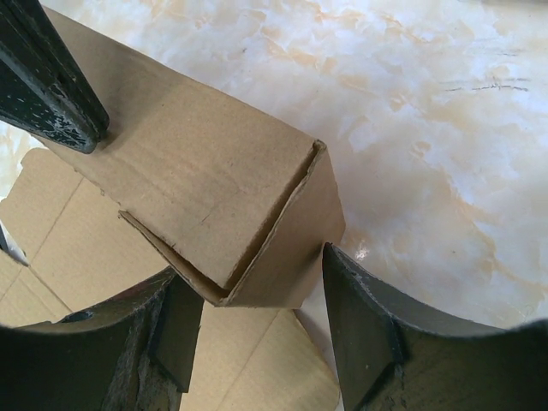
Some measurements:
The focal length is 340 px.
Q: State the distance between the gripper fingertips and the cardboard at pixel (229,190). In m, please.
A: about 0.058 metres
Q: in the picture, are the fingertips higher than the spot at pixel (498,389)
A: yes
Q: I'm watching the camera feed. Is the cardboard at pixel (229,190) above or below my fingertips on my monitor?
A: above
